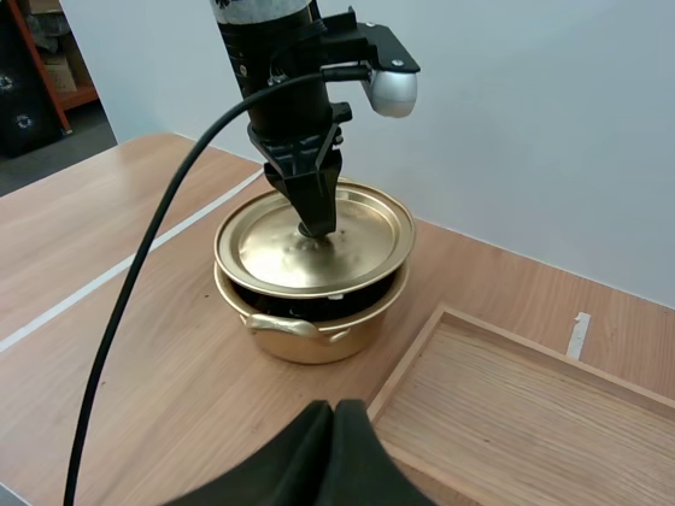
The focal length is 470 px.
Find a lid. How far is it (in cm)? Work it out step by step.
Position in the image: (263, 252)
Opposite edges: (215, 257), (413, 226)
Size in pixels = √((413 − 215)² + (257 − 226)²) = 200 px
True size ≈ 16.6 cm
Distance = focal length × true size ÷ size in pixels = 470 × 16.6 ÷ 200 = 39.0 cm
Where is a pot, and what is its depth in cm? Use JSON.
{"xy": [315, 337], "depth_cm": 34.9}
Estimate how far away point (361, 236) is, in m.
0.40
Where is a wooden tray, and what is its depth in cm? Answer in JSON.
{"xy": [580, 464], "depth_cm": 35.0}
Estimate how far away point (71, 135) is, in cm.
223.4
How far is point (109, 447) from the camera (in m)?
0.34
